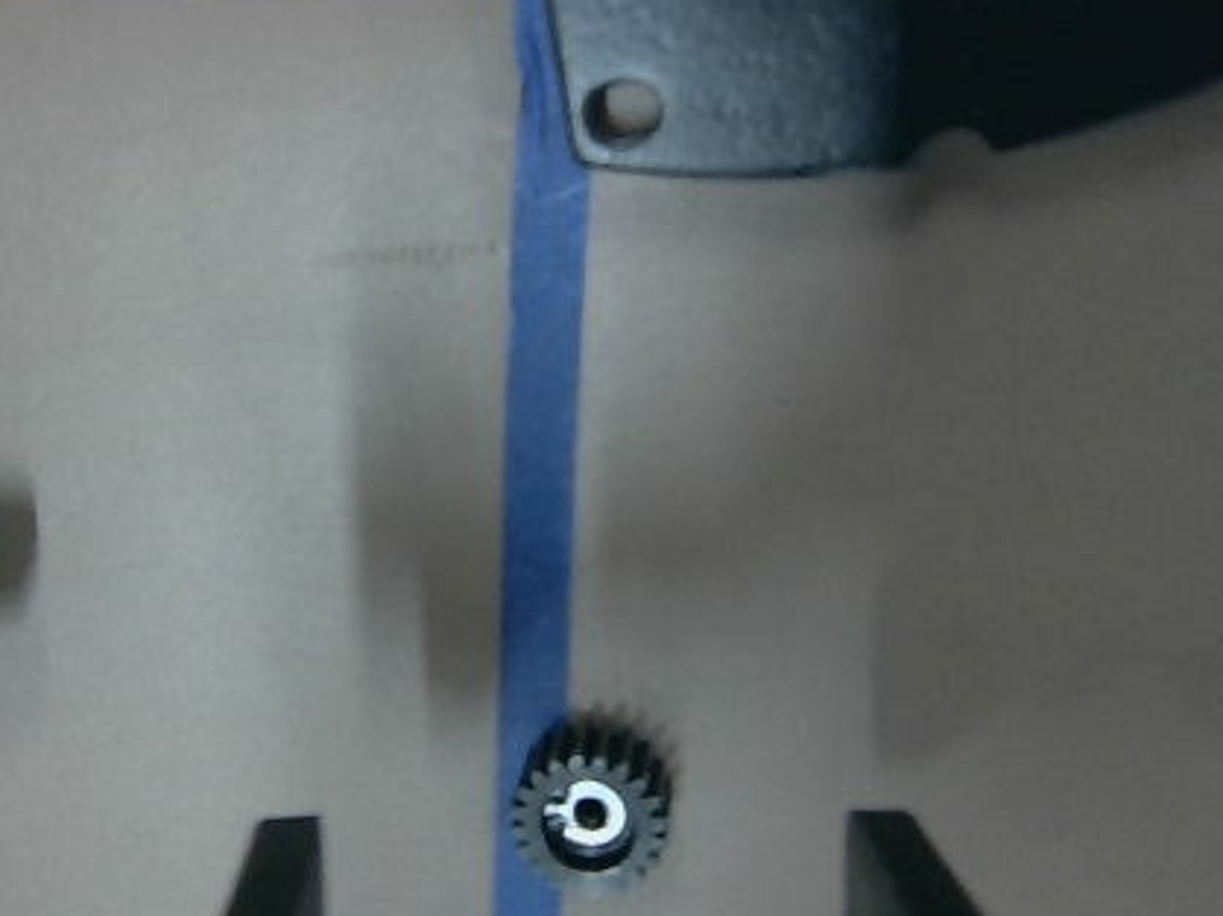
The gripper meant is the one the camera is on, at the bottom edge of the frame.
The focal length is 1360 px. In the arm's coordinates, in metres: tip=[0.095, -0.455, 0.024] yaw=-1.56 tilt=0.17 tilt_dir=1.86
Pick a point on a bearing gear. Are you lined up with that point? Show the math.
Bearing gear: at (595, 785)
Spot straight below the gripper: (599, 780)
Gap right in the picture ≈ 0.000 m
Gap up in the picture ≈ -0.001 m
Picture right, in the arm's axes = (cos(yaw), sin(yaw)) = (cos(-1.56), sin(-1.56)) = (0.011, -1.000)
Picture up, in the arm's axes = (-sin(yaw), cos(yaw)) = (1.000, 0.011)
Move = gap right × picture right + gap up × picture up = 0.000 × (0.011, -1.000) + (-0.001) × (1.000, 0.011) = (-0.001, 0.000) m
New position = tip + move = (0.095, -0.455) + (-0.001, 0.000) = (0.094, -0.455) m
Length of the move = √((-0.001)² + 0.000²) = 0.001 m
Lined up (within 0.02 m)? 0.001 < 0.02, so yes
